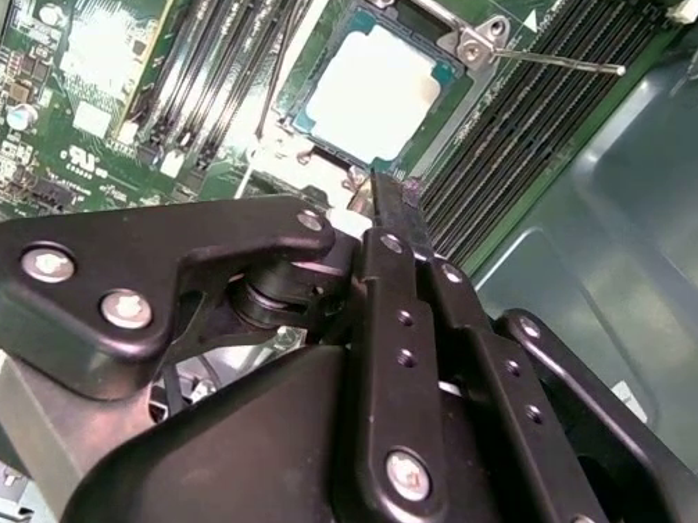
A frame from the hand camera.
What's the camera's distance to the spot at pixel 118,18 in m?
0.203 m
How much further away from here is the spot at pixel 60,189 than the spot at pixel 214,207 in m?
0.140 m
I'm checking: the spot at pixel 96,215 further than 0.2 m from the camera? Write 1 for yes and 0 for no.
0
Tell me if the spot at pixel 79,206 is farther away than the spot at pixel 142,414. Write 1 for yes and 0 for no.
1
